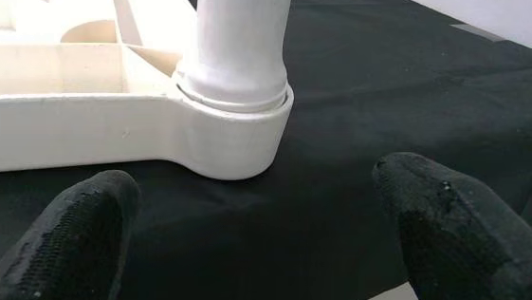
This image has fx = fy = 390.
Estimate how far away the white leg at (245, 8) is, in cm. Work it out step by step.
True size ≈ 3.8 cm
Endpoints: (198, 4), (287, 13)
Apparent size = √((287 - 198)² + (13 - 4)²) = 89 px
Distance from the camera = focal length × true size / apparent size = 390 × 3.8 / 89 = 16.7 cm
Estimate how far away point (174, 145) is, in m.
0.192
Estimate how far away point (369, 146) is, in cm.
25.0
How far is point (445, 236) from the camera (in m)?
0.070
